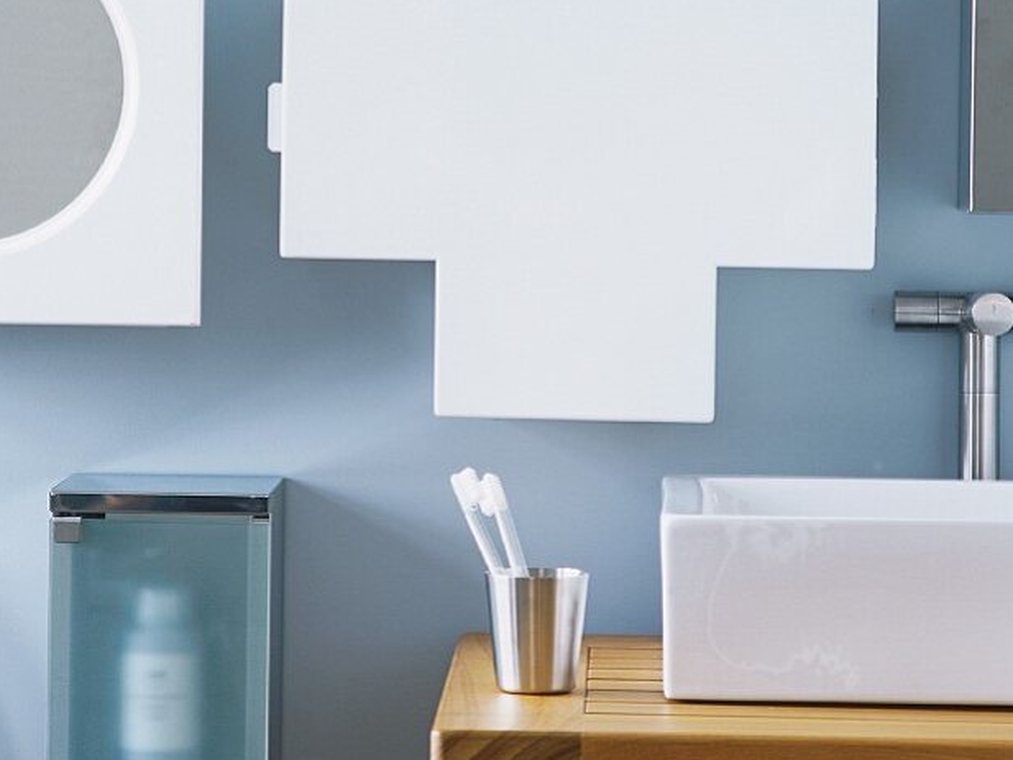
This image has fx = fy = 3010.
The surface at column 163, row 283 has a depth from the camera of 2.38 m.
In this image, the depth of the stainless steel tumbler is roughly 2.23 m.
The camera sees the white toothbrush at column 473, row 512 at a depth of 2.31 m.
Taking depth into account, the white toothbrush at column 473, row 512 and the stainless steel tumbler at column 537, row 627 are 0.12 m apart.
The camera's distance to the surface at column 582, row 201 comes out to 2.36 m.
Straight-line distance, the surface at column 795, row 667 to the surface at column 582, row 201: 0.40 m.
The z-distance from the camera to the surface at column 908, row 396 is 2.44 m.
The camera sees the surface at column 795, row 667 at a depth of 2.20 m.
